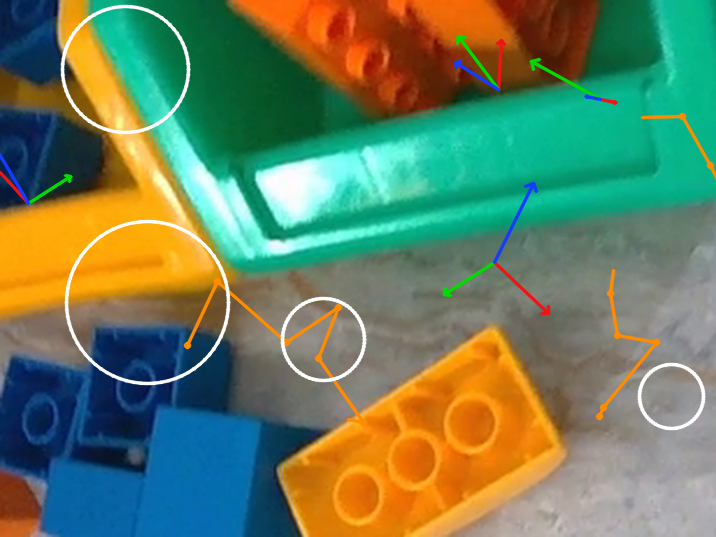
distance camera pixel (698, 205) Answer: It's about 20.3cm away.
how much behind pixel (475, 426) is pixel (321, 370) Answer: 4.5cm, approximately.
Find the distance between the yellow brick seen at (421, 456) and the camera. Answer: 20.5cm.
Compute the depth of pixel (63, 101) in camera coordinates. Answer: Depth: 31.1cm.
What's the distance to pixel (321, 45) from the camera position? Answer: Depth: 19.4cm.
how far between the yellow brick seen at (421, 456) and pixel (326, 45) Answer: I'd say 9.2cm.
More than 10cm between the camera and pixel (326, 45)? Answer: Yes
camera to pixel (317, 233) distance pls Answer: About 21.1cm from the camera.
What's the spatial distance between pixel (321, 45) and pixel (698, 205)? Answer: About 9.2cm, straight-line.
